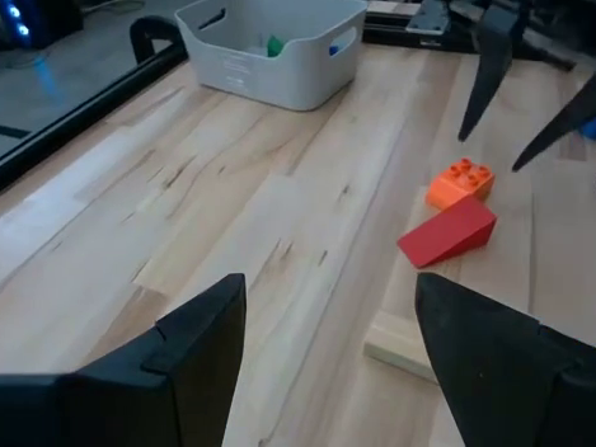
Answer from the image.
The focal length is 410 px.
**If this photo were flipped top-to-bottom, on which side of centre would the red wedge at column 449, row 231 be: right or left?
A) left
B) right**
B

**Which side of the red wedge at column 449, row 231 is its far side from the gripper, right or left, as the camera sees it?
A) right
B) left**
A

